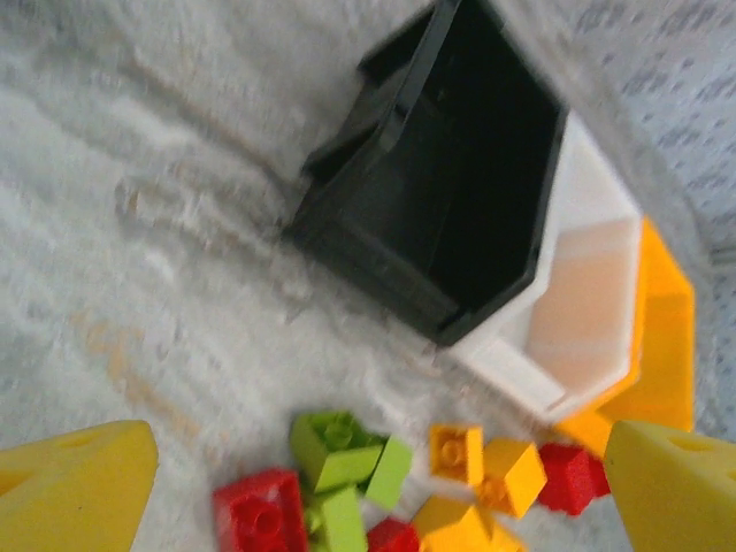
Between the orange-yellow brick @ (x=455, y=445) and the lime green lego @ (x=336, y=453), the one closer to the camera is the lime green lego.
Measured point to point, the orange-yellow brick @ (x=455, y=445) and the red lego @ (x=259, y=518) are 127 mm apart.
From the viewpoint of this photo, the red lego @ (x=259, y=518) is 194 mm away.
